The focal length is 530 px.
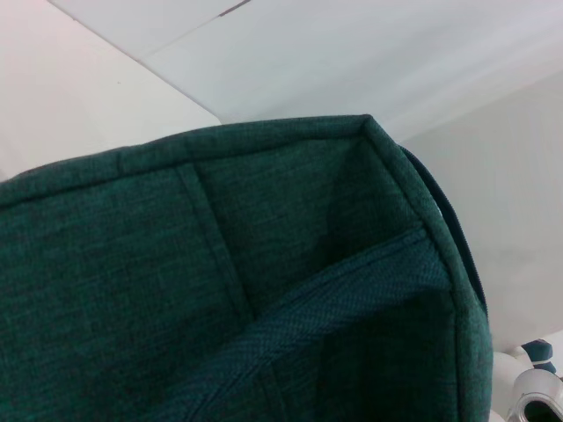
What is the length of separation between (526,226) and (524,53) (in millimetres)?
556

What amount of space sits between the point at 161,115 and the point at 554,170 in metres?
1.196

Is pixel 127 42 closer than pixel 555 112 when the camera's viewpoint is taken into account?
Yes

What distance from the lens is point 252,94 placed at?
2.449 ft

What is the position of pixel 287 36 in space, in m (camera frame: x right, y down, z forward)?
(0.013, -0.203, 0.618)

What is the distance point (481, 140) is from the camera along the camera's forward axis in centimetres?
140.8

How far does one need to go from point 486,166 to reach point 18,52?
1.284 meters

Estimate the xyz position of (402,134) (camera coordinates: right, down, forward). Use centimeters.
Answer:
(31.8, -19.6, 135.1)

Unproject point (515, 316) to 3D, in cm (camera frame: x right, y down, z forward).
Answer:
(64.7, 28.1, 145.8)

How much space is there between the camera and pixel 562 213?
142.8 cm

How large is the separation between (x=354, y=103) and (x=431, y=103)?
11.33 inches

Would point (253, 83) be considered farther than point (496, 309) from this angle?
No

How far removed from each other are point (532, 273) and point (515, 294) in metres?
0.071

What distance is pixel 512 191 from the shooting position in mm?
1423

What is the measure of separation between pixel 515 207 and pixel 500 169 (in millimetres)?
109

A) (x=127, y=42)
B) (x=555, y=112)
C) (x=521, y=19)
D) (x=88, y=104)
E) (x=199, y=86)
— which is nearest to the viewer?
(x=88, y=104)

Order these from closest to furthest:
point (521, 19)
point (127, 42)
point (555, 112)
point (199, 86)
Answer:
point (127, 42) < point (199, 86) < point (521, 19) < point (555, 112)

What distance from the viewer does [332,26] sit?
63.6cm

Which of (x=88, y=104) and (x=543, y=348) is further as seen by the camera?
(x=543, y=348)

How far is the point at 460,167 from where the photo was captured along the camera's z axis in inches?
55.74

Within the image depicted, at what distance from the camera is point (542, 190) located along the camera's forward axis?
142.2 centimetres

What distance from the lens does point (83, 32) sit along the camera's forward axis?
18.42 inches

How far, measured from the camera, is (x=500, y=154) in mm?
1412
